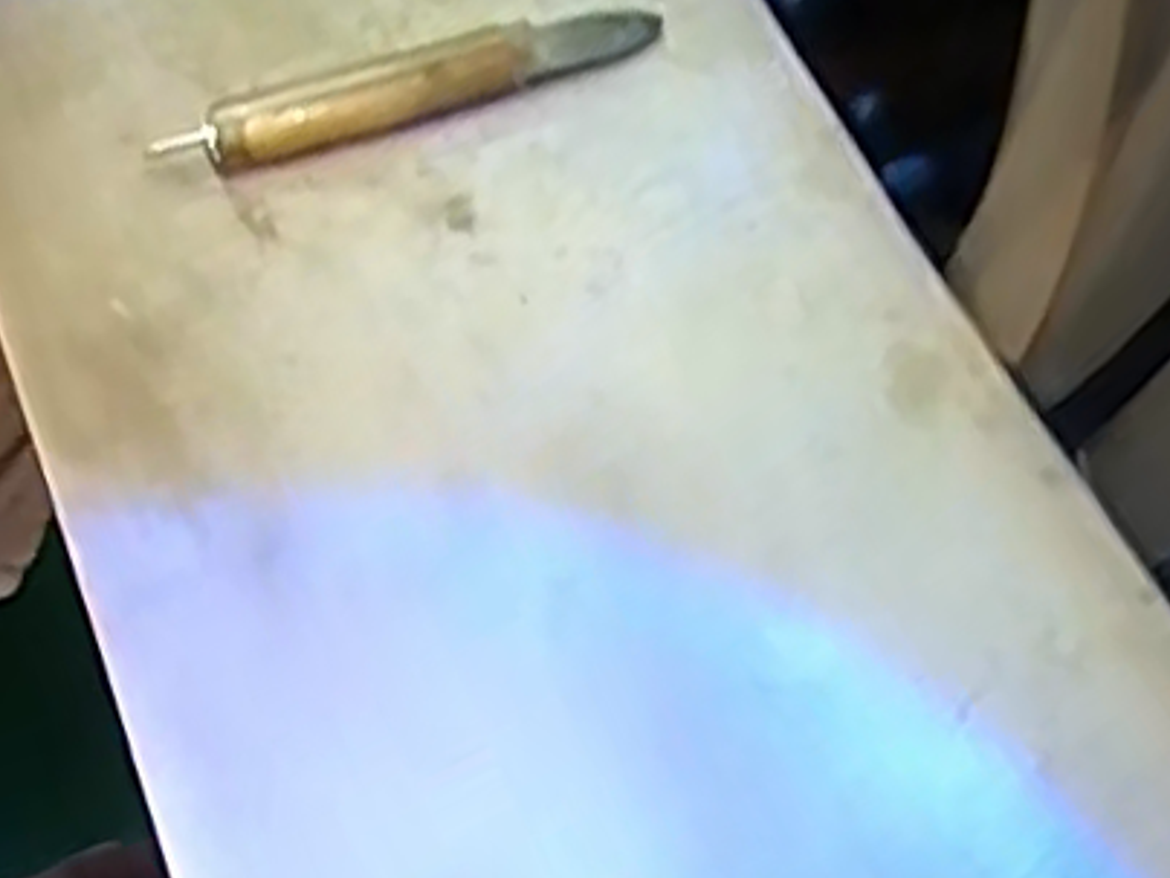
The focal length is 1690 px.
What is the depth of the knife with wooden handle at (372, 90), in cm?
58.5
